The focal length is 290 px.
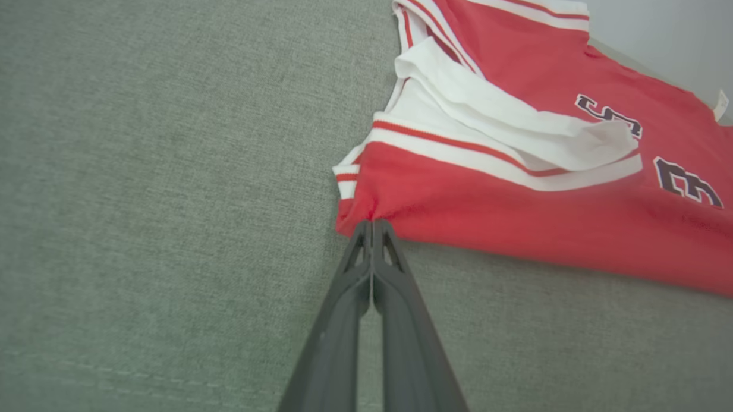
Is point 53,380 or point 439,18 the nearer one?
point 53,380

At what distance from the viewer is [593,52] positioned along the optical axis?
26.6cm

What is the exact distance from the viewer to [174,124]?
0.416ft

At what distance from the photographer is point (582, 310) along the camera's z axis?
14.8cm

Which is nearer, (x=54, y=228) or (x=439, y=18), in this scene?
(x=54, y=228)

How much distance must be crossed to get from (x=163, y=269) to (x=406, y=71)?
153mm

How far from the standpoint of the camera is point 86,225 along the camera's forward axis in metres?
0.10

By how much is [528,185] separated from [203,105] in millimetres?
163

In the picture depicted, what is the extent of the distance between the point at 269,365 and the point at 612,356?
0.17 meters

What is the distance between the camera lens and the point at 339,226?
121 millimetres

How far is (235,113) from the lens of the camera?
0.448 ft

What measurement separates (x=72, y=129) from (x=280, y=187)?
8.6 centimetres

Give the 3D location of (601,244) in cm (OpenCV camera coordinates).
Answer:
(13.4, 2.2, 15.9)

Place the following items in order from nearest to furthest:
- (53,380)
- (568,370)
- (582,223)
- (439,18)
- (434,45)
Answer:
1. (53,380)
2. (568,370)
3. (582,223)
4. (434,45)
5. (439,18)

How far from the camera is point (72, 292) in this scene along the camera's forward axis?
9.8cm

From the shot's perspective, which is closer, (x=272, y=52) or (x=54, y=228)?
(x=54, y=228)

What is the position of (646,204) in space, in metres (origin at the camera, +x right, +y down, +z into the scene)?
(0.177, -0.001, 0.176)

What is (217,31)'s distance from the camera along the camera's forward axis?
0.510 ft

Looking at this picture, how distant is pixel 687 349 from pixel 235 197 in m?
0.27

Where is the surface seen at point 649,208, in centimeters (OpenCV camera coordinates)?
(18.0, 0.1, 17.7)

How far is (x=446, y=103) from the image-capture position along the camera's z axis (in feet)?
0.53

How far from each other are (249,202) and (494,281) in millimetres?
121

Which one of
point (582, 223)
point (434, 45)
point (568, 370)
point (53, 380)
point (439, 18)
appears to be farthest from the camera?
point (439, 18)
